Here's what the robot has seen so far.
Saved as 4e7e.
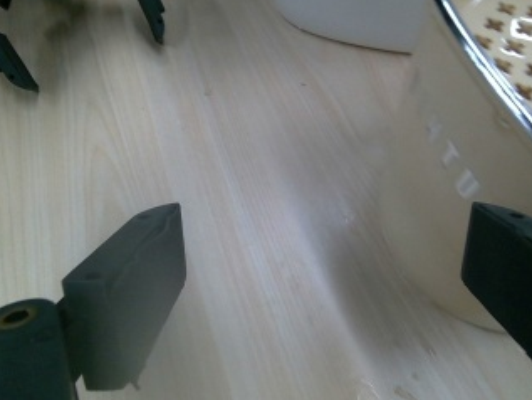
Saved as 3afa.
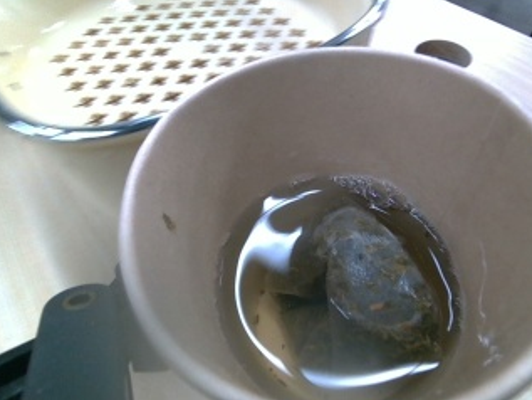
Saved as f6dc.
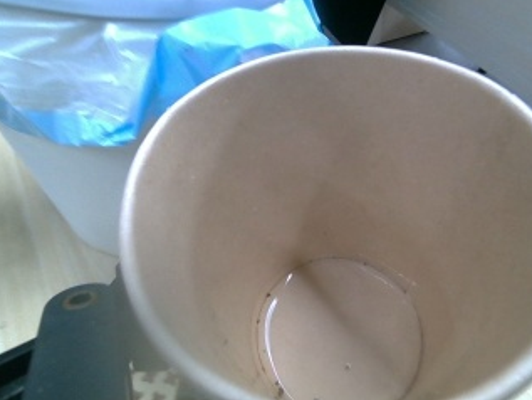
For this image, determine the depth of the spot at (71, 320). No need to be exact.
6 cm

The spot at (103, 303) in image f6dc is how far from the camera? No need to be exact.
7 cm

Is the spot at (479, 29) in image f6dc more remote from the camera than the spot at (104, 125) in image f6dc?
yes

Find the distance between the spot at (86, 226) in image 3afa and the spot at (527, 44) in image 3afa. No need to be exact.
39 cm

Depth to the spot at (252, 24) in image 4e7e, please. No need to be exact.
29 cm

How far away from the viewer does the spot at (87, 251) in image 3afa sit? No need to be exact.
23 cm

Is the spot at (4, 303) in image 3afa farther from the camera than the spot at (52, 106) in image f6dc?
yes

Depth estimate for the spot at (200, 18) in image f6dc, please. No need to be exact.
15 cm

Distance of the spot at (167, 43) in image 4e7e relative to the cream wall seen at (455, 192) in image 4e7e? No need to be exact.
25 cm

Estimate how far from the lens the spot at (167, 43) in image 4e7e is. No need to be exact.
28 cm

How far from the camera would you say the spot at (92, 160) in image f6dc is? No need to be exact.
23 cm

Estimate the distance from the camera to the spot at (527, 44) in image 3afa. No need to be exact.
31 cm

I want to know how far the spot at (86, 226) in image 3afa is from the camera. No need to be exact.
24 cm

